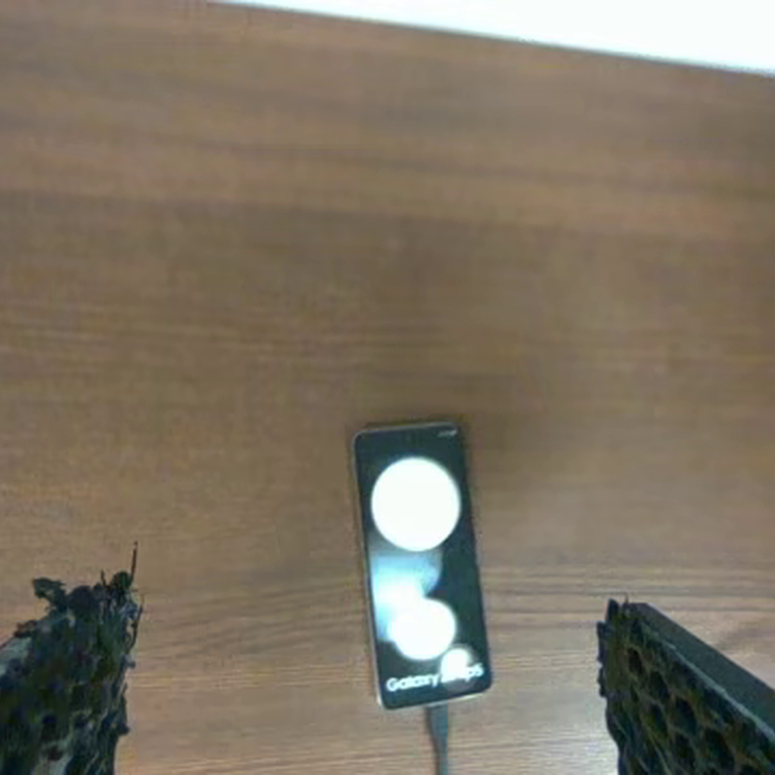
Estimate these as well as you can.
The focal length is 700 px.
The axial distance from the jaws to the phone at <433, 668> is 0.231 m.
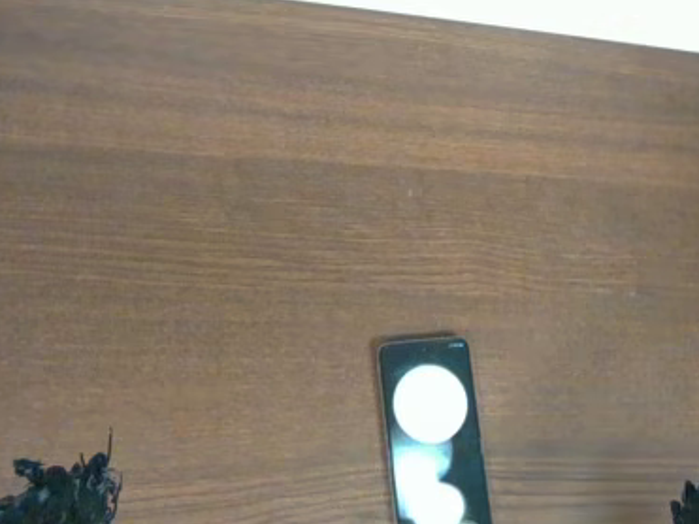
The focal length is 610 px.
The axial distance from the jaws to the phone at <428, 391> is 0.311 m.
